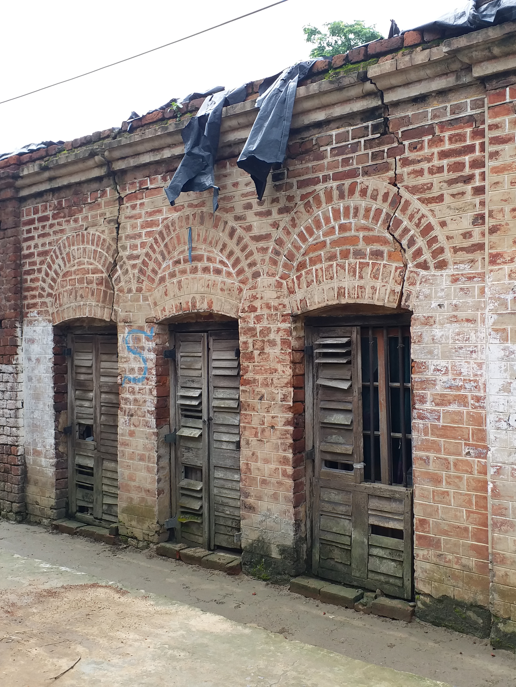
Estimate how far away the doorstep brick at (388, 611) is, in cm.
432.0
